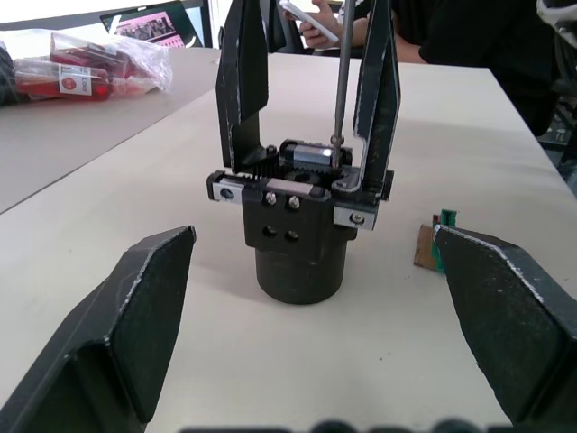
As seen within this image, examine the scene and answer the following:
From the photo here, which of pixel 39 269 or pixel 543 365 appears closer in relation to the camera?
pixel 543 365

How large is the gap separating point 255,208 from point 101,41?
446 mm

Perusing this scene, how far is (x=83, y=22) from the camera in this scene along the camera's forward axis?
0.89 metres

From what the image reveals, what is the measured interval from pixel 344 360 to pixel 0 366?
0.15 meters

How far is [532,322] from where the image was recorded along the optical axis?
6.4cm

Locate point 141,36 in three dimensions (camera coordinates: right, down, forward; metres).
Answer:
(-0.363, -0.434, 0.869)

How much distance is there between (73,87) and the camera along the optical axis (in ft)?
1.35

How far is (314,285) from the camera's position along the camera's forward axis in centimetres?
17.4

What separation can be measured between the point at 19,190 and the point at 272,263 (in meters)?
0.23

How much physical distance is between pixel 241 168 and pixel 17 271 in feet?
0.48

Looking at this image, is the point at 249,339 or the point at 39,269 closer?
the point at 249,339

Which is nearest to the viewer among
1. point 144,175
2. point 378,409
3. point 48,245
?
point 378,409

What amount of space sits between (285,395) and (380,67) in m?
0.13

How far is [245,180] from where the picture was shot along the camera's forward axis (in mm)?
159

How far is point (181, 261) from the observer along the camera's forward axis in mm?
90

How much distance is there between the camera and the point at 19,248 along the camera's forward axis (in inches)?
8.50

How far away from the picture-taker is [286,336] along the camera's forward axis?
0.543 feet

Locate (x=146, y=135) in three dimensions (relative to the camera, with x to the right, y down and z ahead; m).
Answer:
(-0.144, -0.078, 0.358)

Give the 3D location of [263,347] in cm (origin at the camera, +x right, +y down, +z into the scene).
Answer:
(-1.2, 6.1, 16.0)

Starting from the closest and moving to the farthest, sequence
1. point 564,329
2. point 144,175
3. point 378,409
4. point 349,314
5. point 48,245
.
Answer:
1. point 564,329
2. point 378,409
3. point 349,314
4. point 48,245
5. point 144,175

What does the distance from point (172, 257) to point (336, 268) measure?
4.29 inches

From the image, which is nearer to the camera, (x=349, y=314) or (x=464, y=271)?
(x=464, y=271)

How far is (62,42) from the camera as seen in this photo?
43.8 centimetres
